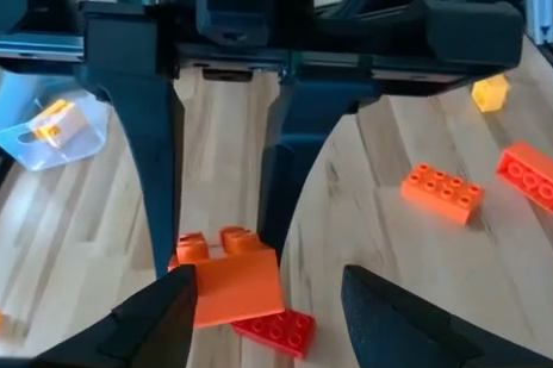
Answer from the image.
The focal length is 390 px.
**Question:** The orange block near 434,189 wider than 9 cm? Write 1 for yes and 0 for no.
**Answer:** 0

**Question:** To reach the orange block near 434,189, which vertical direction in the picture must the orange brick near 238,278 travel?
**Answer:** up

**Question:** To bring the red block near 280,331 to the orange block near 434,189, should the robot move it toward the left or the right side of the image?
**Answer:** right

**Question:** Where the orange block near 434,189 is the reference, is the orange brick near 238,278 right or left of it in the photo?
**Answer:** left

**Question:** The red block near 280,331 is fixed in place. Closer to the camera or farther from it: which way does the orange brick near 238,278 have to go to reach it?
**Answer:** farther

